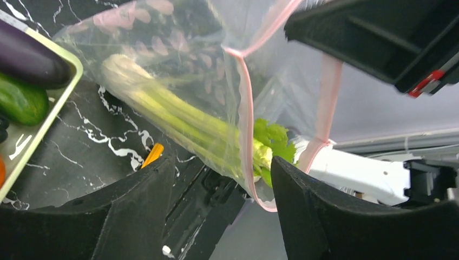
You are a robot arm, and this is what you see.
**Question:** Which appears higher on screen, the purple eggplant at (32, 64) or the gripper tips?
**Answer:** The purple eggplant at (32, 64).

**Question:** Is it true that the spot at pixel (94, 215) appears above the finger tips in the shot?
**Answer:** No.

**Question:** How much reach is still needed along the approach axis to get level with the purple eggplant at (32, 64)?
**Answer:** ~0.122 meters.

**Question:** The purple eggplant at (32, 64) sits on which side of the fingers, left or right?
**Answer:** Left.

